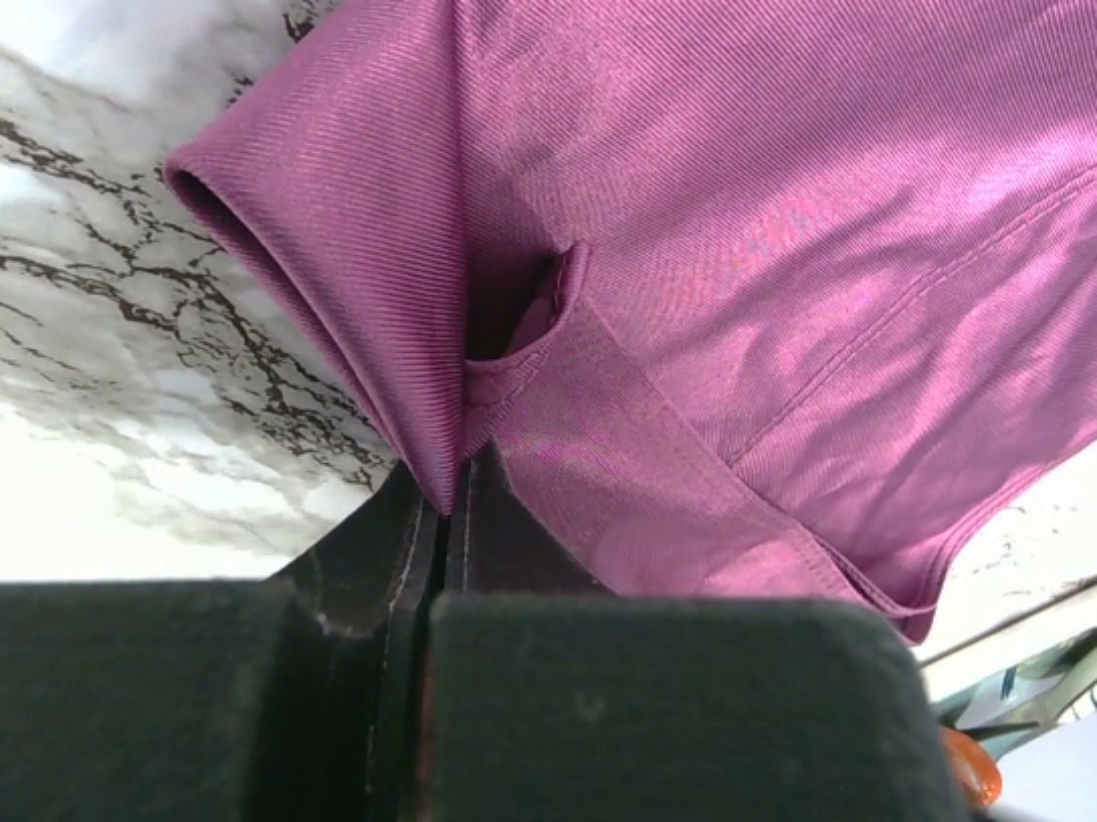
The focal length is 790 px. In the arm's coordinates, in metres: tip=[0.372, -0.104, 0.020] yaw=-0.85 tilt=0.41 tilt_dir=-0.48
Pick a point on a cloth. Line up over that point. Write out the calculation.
Cloth: at (796, 140)
Spot straight below the gripper: (450, 434)
Gap right in the picture ≈ 0.063 m
Gap up in the picture ≈ 0.052 m
Picture right, in the arm's axes = (cos(yaw), sin(yaw)) = (cos(-0.85), sin(-0.85)) = (0.660, -0.751)
Picture up, in the arm's axes = (-sin(yaw), cos(yaw)) = (0.751, 0.660)
Move = gap right × picture right + gap up × picture up = 0.063 × (0.660, -0.751) + 0.052 × (0.751, 0.660) = (0.081, -0.013) m
Target = tip + move = (0.372, -0.104) + (0.081, -0.013) = (0.453, -0.117) m
Length of the move = √(0.081² + (-0.013)²) = 0.082 m
Lined up already (within 0.02 m)? 0.082 ≥ 0.02, so no
